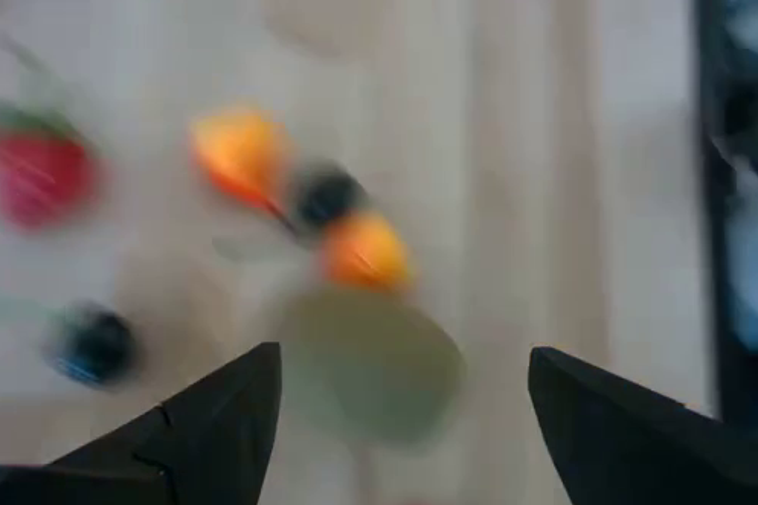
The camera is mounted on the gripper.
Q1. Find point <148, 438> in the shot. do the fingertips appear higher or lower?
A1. Higher.

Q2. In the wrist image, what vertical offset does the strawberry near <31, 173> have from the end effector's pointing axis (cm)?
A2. 3.6 centimetres up.

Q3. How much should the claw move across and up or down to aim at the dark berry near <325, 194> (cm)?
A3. 2.4 centimetres to the left, 2.3 centimetres up.

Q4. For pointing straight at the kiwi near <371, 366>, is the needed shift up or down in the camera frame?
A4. Down.

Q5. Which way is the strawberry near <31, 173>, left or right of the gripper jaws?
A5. Left.

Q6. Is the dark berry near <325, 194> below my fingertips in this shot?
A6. No.

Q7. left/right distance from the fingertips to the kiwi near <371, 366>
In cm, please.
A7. 0.8 centimetres to the left.

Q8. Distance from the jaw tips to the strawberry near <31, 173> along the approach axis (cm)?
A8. Roughly 4.7 centimetres.

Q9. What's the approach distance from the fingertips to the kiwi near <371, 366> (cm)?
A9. Roughly 3.0 centimetres.

